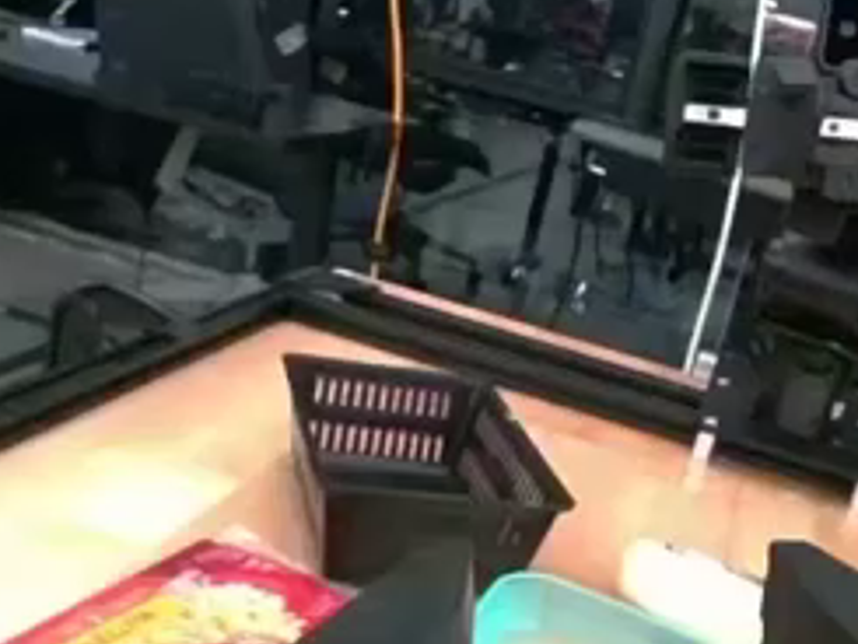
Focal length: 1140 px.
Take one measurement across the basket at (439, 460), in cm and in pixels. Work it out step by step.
Physical size ≈ 12.2 cm
Edges: (294, 465), (560, 485)
Size in the image = √((560 − 294)² + (485 − 465)²) = 267 px
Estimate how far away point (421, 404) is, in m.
0.62
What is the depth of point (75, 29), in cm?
298.8
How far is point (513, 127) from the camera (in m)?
3.75
